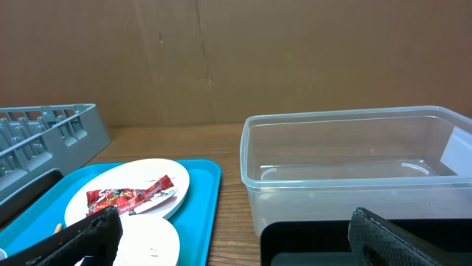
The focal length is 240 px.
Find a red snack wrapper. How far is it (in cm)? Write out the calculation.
Position in the image: (127, 199)
Edges: (87, 206), (164, 190)
Size in the image = sqrt((164 - 87)**2 + (206 - 190)**2) = 79 px
True size ~ 11.6 cm
Depth = focal length * true size / size in the image = 240 * 11.6 / 79 = 35.2 cm
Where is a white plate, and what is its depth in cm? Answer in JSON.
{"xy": [131, 176], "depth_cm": 43.2}
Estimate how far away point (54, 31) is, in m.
0.597
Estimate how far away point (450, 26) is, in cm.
49.0
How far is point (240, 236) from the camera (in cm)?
31.4
